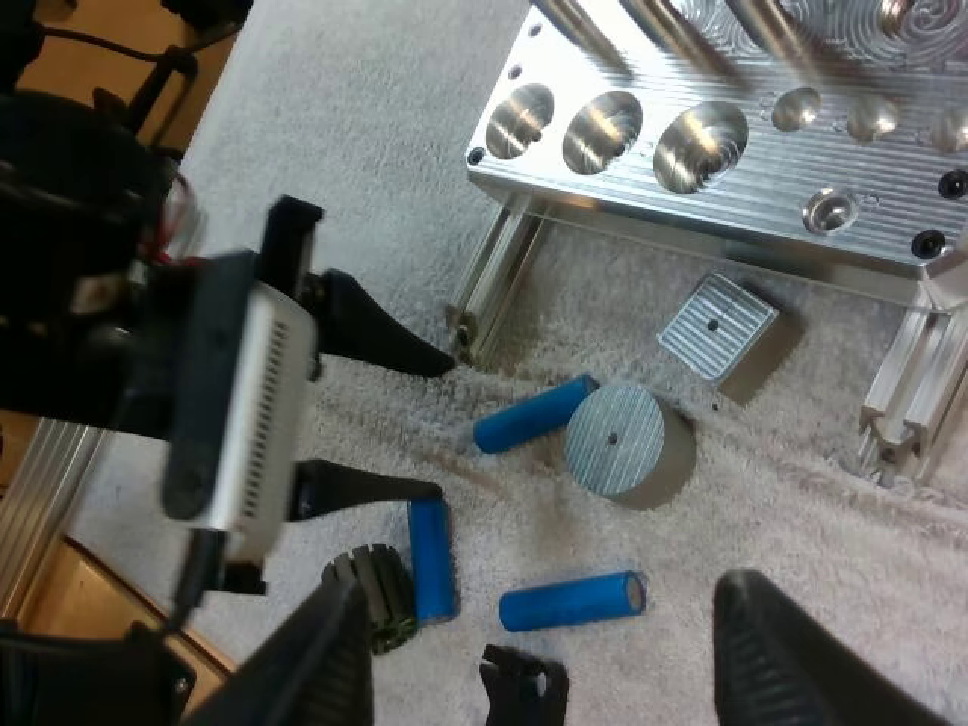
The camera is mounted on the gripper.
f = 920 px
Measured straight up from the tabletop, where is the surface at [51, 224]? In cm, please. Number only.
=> 23.4
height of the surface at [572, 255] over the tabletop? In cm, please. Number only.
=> 0.0
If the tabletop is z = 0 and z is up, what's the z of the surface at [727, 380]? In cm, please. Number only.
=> 2.6
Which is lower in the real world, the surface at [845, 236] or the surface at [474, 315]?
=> surface at [474, 315]
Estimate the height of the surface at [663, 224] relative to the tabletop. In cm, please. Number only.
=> 4.8
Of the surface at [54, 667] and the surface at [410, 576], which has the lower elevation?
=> surface at [410, 576]
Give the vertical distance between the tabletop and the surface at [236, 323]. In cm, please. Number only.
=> 19.1
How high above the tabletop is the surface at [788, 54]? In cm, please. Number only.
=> 5.7
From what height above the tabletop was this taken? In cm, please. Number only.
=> 35.3
